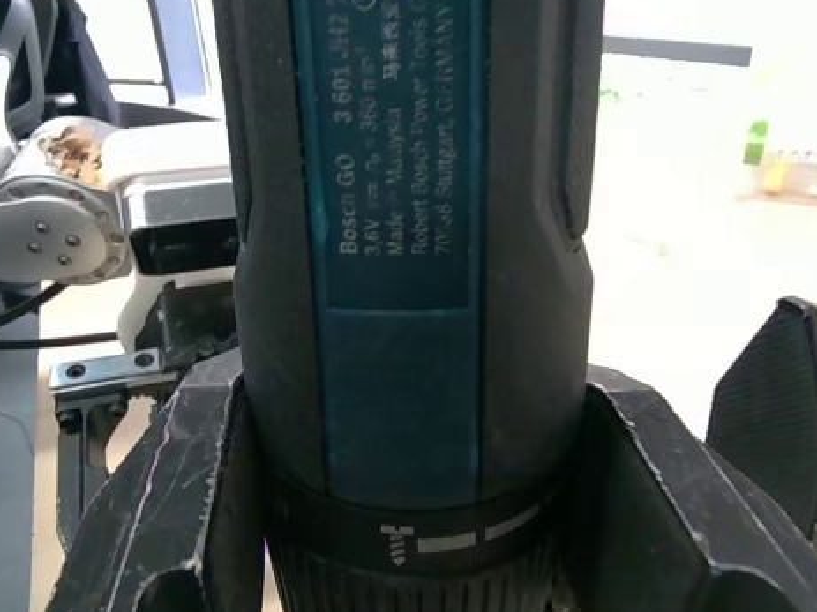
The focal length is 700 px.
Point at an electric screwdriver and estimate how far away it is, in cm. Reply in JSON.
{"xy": [412, 16], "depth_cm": 5.7}
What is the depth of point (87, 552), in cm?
5.9
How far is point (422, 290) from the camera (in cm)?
6.2
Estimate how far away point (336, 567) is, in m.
0.074
